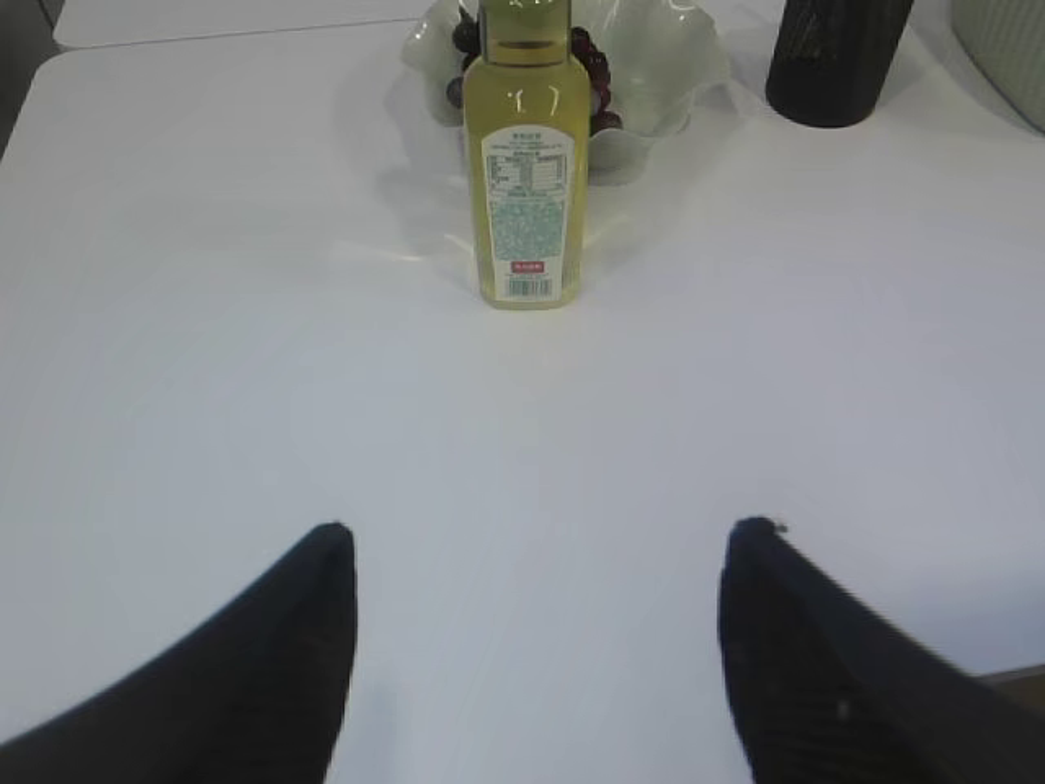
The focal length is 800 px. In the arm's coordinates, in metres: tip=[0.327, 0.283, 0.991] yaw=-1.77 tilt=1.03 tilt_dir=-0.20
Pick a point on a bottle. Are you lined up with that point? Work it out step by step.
Bottle: pixel (524, 164)
Going straight down, the gripper lands: below the image
Gap right in the image ≈ -0.001 m
Gap up in the image ≈ 0.263 m
Image right, in the arm's axes = (cos(yaw), sin(yaw)) = (cos(-1.77), sin(-1.77)) = (-0.198, -0.980)
Image up, in the arm's axes = (-sin(yaw), cos(yaw)) = (0.980, -0.198)
Move = gap right × image right + gap up × image up = -0.001 × (-0.198, -0.980) + 0.263 × (0.980, -0.198) = (0.258, -0.051) m
Target = tip + move = (0.327, 0.283) + (0.258, -0.051) = (0.585, 0.232) m
Length of the move = √(0.258² + (-0.051)²) = 0.263 m
Lined up (within 0.02 m)? 0.263 ≥ 0.02, so no
